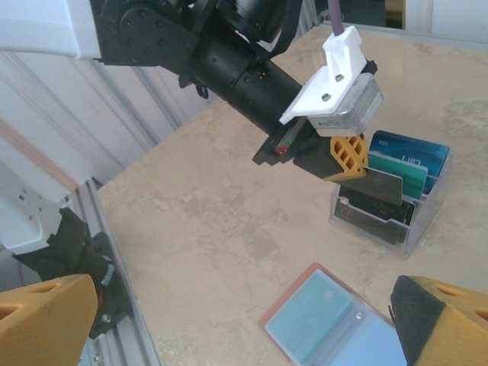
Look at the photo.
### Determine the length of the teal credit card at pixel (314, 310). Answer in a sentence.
The estimated length of the teal credit card at pixel (314, 310) is 9.5 cm.

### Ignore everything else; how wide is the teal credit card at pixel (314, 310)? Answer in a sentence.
The span of the teal credit card at pixel (314, 310) from edge to edge is 5.8 cm.

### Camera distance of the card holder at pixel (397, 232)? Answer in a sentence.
Along the camera's viewing axis, the card holder at pixel (397, 232) is 33.9 cm out.

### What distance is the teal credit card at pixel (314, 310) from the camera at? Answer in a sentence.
The teal credit card at pixel (314, 310) sits 34.0 cm from the camera.

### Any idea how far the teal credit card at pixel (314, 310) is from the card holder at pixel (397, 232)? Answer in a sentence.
In the real scene, the teal credit card at pixel (314, 310) and the card holder at pixel (397, 232) are separated by 12.9 cm, point to point.

